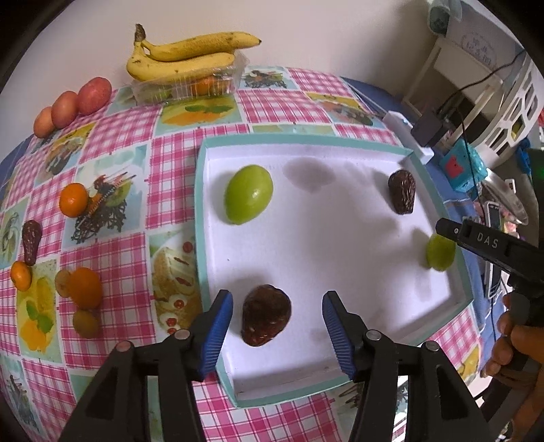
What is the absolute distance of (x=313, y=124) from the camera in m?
0.252

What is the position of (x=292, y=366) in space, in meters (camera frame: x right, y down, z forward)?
(0.013, 0.100, 0.143)

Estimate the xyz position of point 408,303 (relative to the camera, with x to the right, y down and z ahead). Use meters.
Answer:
(0.139, 0.067, 0.180)

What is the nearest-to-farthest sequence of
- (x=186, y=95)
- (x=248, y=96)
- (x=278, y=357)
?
(x=278, y=357) → (x=186, y=95) → (x=248, y=96)

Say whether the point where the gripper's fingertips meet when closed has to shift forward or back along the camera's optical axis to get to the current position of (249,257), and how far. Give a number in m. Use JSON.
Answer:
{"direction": "forward", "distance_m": 0.041}

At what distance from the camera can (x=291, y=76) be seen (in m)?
0.332

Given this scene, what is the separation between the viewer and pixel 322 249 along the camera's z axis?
0.610 feet

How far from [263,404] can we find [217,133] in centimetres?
26.5

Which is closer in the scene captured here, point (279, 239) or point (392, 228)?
point (279, 239)

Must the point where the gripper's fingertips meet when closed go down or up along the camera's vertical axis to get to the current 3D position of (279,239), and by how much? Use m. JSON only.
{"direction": "up", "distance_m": 0.034}

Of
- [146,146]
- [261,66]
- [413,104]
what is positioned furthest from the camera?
[413,104]

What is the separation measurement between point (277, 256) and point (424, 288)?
0.173 m

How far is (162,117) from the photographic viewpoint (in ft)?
0.730

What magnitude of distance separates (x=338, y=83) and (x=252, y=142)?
33.2 centimetres

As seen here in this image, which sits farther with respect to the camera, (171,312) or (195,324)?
(171,312)

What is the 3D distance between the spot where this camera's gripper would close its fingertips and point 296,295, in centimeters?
4.1

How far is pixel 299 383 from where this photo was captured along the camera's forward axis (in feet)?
0.437

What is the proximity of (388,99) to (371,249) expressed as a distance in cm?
47.0

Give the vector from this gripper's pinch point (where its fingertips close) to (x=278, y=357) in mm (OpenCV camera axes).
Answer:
(3, 57, 14)

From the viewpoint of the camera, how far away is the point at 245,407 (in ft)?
0.332

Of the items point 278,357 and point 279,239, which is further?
point 279,239

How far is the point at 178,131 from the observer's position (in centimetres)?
21.2

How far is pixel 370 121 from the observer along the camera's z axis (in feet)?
0.953

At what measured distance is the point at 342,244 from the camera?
0.191m

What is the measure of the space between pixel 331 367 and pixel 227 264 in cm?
12.3

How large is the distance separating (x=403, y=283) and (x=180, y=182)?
0.835ft

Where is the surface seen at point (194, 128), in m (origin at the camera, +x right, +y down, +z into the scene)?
(-0.100, -0.137, 0.217)
